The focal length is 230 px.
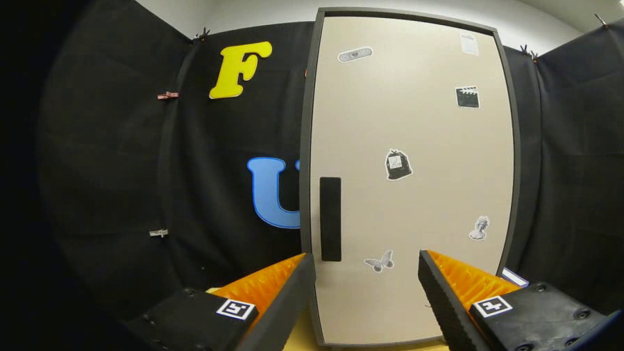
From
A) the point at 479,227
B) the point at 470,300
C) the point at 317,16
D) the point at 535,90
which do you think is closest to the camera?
the point at 470,300

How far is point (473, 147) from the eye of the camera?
28.7 centimetres

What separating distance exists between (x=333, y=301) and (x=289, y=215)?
523mm

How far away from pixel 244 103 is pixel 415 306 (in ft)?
3.14

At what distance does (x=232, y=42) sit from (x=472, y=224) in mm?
1241

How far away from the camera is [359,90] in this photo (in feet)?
1.05

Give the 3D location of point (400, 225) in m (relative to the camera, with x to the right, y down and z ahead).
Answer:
(0.129, 0.090, 0.319)

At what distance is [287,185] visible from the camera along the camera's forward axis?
0.86 m

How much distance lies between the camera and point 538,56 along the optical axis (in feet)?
1.89

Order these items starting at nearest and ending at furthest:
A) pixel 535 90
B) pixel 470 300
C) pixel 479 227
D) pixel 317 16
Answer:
1. pixel 470 300
2. pixel 479 227
3. pixel 317 16
4. pixel 535 90

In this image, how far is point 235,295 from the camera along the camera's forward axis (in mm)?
95

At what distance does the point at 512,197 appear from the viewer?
0.28 metres

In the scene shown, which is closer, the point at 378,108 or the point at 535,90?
the point at 378,108

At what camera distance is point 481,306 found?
5.4 centimetres

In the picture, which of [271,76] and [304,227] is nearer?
[304,227]

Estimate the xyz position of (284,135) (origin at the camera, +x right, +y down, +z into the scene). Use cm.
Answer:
(-11.1, -17.4, 86.3)

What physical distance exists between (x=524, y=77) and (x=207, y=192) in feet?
5.37

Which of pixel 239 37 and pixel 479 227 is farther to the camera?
pixel 239 37

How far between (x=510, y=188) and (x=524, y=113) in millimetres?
842

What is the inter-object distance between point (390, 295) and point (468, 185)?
10.16 inches

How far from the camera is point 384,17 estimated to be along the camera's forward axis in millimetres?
313

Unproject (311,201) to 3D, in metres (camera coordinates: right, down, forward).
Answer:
(-0.002, 0.045, 0.345)

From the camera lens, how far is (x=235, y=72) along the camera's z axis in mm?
892
